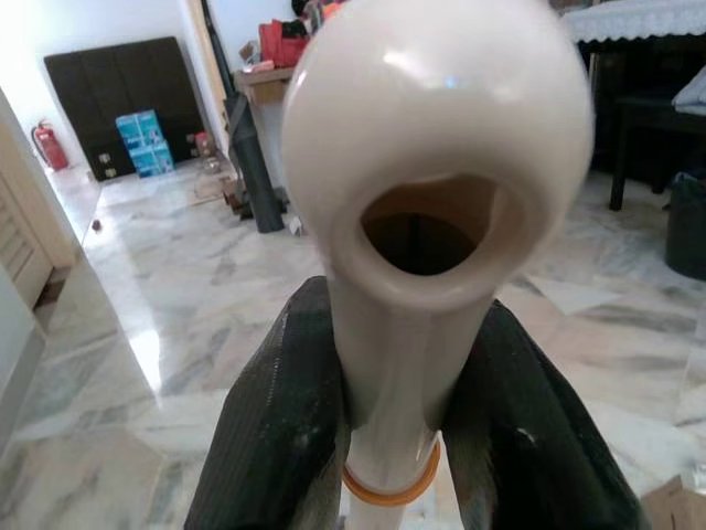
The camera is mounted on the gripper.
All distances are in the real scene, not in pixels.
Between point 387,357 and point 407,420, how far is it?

18 mm

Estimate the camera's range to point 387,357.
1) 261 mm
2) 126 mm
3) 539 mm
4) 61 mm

4

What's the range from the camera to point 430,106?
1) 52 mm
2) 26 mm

1

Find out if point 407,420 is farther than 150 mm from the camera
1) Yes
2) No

2

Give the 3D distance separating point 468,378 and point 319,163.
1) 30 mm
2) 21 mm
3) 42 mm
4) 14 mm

3

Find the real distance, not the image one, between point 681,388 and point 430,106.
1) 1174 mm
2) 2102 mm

1

